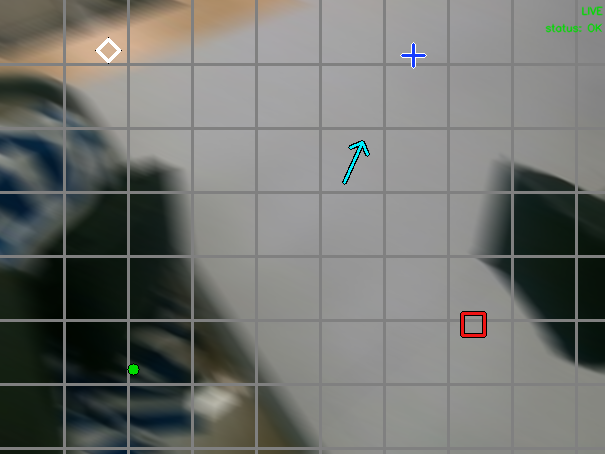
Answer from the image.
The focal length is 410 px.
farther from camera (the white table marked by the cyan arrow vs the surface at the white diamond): The surface at the white diamond
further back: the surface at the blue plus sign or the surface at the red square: The surface at the blue plus sign
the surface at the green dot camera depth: 17 cm
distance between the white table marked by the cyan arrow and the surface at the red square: 14 cm
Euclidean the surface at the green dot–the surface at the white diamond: 30 cm
